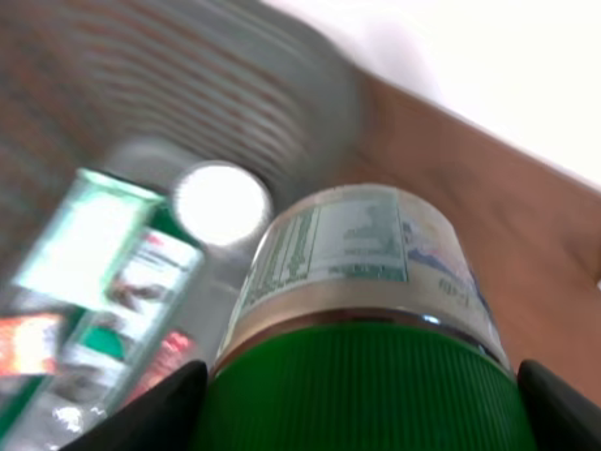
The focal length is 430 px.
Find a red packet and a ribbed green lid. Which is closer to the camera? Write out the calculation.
Red packet: pixel (8, 344), depth ≈ 38.3 cm
Ribbed green lid: pixel (350, 395), depth ≈ 6.1 cm
Comparison: 6.1 < 38.3
Closer to the camera: ribbed green lid
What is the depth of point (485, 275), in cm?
54.4
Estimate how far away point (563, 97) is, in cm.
49.1
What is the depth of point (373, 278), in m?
0.080
